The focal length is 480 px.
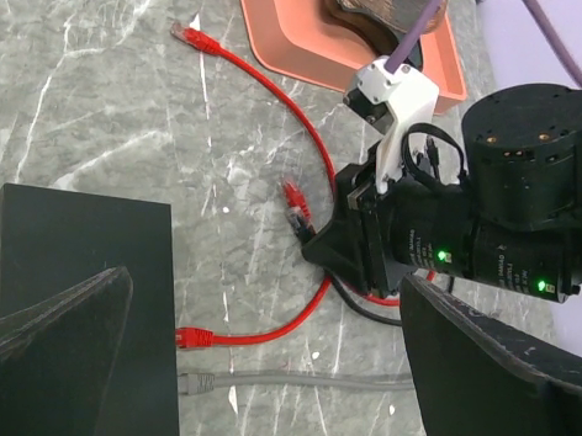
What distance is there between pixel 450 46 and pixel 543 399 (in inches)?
26.23

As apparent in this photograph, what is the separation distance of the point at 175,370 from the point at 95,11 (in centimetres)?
25.8

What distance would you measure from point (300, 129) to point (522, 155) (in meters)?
0.264

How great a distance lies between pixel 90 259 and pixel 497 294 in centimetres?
53.7

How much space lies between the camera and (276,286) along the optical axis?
0.393m

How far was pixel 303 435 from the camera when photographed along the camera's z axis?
14.66 inches

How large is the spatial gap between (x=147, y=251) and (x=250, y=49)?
0.234m

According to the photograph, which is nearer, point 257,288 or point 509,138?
point 509,138

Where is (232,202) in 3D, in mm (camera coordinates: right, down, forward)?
(-47, -12, 384)

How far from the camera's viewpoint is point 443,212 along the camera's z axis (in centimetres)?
29.8

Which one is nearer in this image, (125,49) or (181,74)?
(125,49)

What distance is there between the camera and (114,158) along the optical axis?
32.7 centimetres

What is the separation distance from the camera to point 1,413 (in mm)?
82

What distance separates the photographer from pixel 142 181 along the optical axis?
1.104 feet

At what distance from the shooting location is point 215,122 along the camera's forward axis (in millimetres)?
394

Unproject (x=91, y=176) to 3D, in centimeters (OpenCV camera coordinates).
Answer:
(-13.0, -2.7, 31.3)

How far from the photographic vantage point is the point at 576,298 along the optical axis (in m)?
0.760

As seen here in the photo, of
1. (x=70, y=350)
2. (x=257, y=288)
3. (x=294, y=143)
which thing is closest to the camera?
(x=70, y=350)

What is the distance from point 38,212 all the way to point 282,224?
202 mm

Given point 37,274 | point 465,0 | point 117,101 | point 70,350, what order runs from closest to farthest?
point 70,350, point 37,274, point 117,101, point 465,0

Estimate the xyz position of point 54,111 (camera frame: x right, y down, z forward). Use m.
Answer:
(-0.152, -0.069, 0.307)

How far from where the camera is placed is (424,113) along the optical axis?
301mm

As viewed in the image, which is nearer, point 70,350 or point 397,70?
point 70,350
